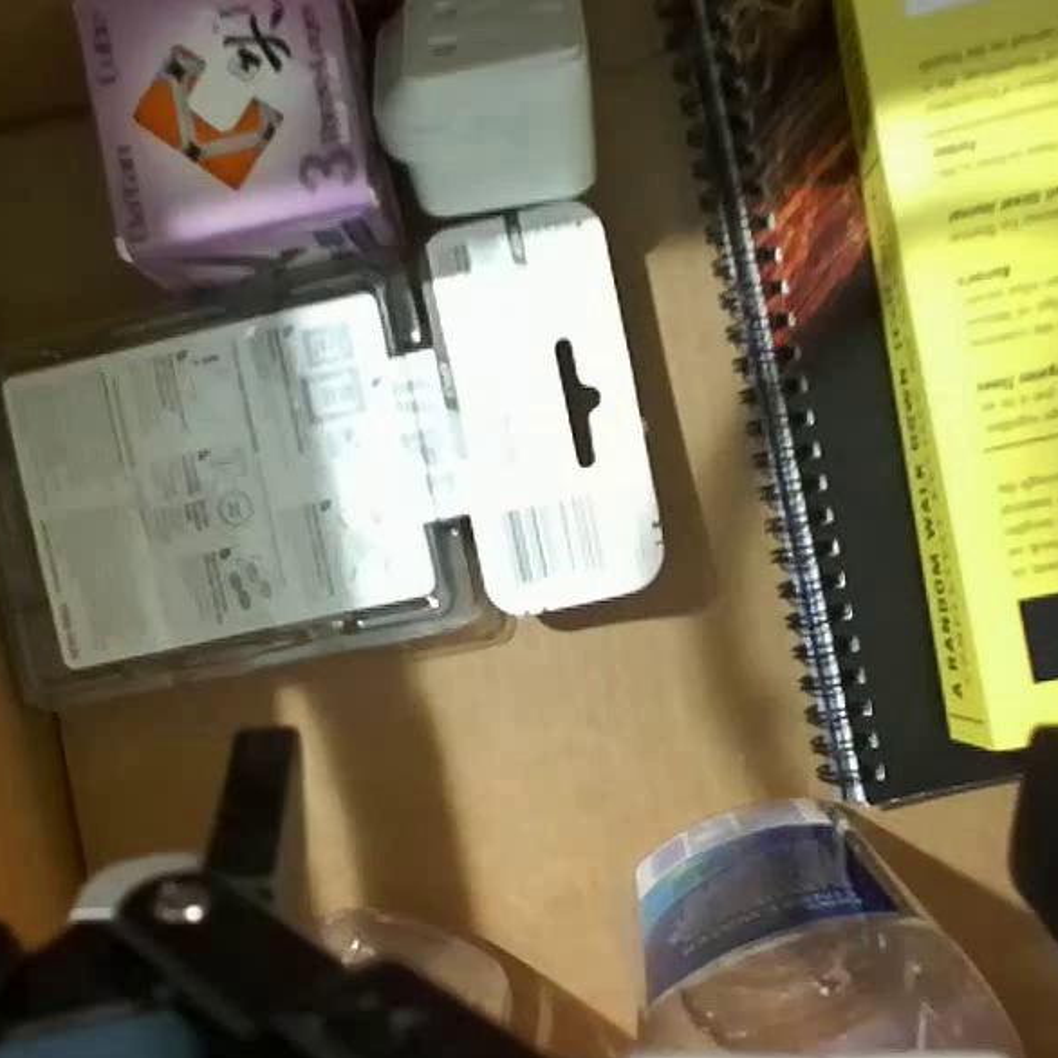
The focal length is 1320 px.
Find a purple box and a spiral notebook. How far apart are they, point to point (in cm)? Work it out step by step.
Purple box: pixel (248, 186), depth ≈ 29.6 cm
Spiral notebook: pixel (762, 92), depth ≈ 32.7 cm
Gap in the image plane ≈ 12.8 cm
Depth gap = 32.7 − 29.6 = 3.1 cm
Straight-line distance = √(gap in the image plane² + depth gap²) = √(12.8² + 3.1²) = 13.2 cm
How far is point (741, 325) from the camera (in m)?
0.33
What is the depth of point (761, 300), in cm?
32.9
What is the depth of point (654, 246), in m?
0.34
